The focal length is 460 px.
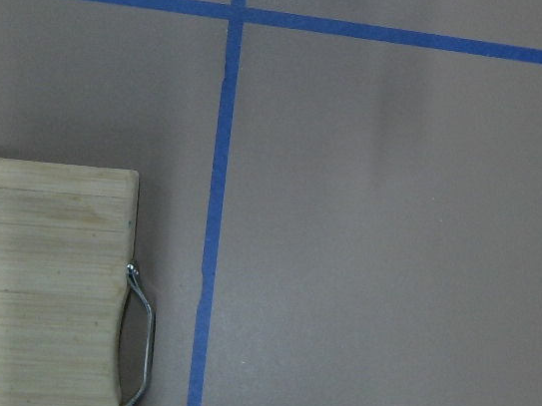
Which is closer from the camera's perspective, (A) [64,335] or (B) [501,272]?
(A) [64,335]

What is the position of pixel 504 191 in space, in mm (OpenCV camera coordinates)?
(178, -9, 344)

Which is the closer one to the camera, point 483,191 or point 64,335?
point 64,335

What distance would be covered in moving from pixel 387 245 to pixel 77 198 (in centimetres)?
22.0

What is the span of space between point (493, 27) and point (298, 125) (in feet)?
0.536

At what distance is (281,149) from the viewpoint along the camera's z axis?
1.091ft

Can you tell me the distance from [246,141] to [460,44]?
17.4 centimetres

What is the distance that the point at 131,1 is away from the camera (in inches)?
12.51

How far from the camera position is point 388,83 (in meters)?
0.332

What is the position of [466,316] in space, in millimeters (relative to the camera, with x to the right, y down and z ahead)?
(150, 88, 352)

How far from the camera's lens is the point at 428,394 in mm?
356

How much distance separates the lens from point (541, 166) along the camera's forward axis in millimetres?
344

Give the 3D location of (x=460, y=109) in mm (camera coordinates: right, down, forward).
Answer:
(142, -70, 337)

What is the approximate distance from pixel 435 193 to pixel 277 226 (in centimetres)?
12.1

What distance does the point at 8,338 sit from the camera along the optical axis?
1.038 ft

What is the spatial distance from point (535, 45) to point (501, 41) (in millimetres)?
27

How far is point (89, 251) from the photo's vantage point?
1.028 ft

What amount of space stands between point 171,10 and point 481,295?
1.020ft

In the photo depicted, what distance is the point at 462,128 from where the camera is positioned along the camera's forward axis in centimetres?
33.8

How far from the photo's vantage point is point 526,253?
1.147 ft
